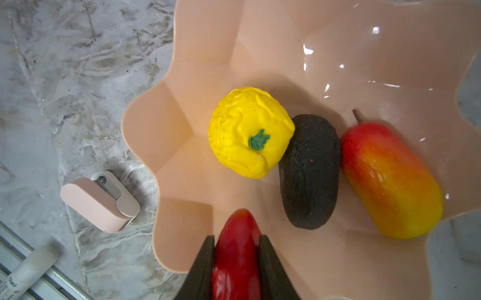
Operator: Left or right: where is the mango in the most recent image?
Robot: Right
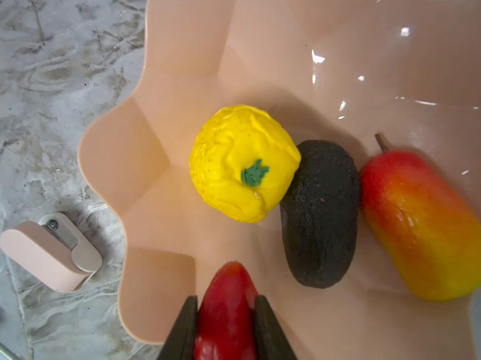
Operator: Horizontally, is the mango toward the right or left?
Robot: Right
